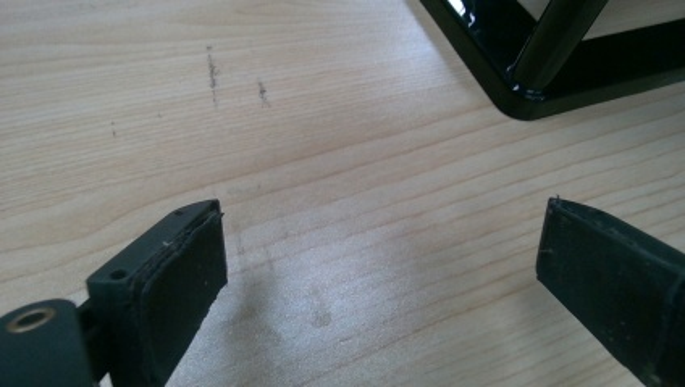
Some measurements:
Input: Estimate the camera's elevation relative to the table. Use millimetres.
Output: About 116 mm
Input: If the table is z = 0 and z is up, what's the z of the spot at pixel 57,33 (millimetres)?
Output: About 0 mm
